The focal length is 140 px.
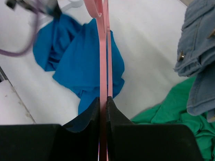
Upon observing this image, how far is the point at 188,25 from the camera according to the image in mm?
207

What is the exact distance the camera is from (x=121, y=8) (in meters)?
0.533

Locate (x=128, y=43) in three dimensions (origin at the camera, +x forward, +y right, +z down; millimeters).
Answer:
(484, 75, -132)

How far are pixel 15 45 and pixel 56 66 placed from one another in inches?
6.84

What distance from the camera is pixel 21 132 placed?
3.3 cm

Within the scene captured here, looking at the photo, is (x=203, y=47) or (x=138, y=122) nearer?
(x=203, y=47)

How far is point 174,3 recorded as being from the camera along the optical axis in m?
0.564

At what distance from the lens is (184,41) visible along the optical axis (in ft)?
0.616

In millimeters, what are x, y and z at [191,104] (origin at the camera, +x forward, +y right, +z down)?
(175, 110, 31)

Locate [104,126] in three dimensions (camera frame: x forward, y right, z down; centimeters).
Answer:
(7.2, -0.2, 2.4)

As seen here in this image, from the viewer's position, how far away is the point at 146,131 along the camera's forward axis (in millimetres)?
33

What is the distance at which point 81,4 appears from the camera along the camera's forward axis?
51.6 centimetres

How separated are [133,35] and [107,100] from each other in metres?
0.419

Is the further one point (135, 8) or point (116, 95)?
point (135, 8)

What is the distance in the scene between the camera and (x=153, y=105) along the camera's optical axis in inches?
16.46

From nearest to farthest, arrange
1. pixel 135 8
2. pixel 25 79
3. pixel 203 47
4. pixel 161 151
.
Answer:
pixel 161 151 → pixel 203 47 → pixel 25 79 → pixel 135 8

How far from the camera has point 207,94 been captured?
0.156m

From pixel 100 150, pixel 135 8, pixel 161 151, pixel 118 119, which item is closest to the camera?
pixel 161 151

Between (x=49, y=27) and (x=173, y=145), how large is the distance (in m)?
0.417

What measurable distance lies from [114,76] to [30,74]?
0.259 metres

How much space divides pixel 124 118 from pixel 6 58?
0.491 m

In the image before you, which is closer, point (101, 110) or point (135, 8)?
point (101, 110)
